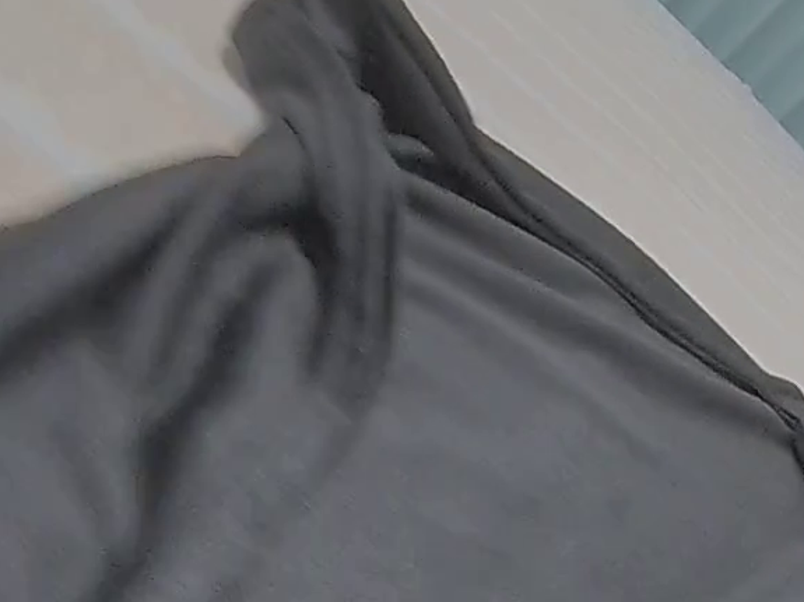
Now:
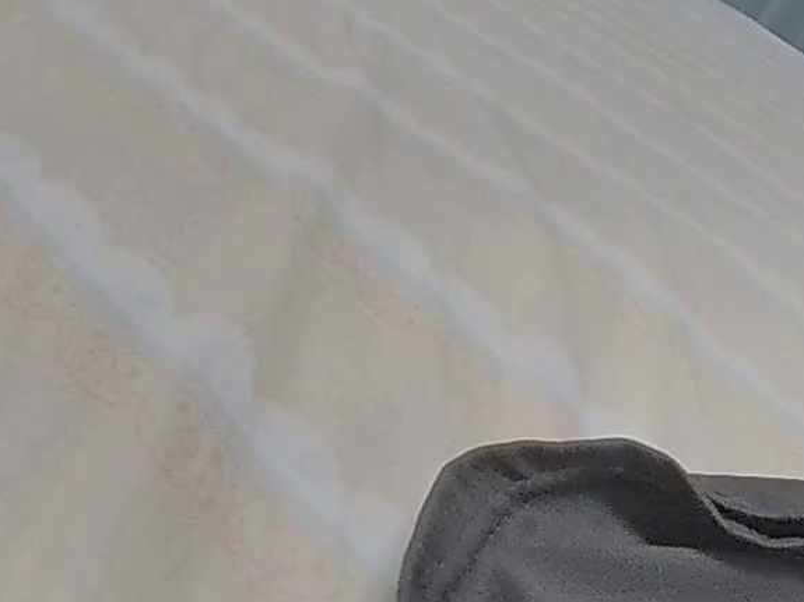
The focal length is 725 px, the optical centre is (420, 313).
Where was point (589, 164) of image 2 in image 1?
out of view
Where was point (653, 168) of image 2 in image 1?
out of view
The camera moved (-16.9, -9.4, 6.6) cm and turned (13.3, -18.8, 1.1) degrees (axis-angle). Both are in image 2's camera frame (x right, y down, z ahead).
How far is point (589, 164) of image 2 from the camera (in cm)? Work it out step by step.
Match in image 1: out of view, so can't triangulate
Depth by eye ≈ 31.9 cm
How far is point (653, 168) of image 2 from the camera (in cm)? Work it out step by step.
Match in image 1: out of view, so can't triangulate
Depth by eye ≈ 34.9 cm
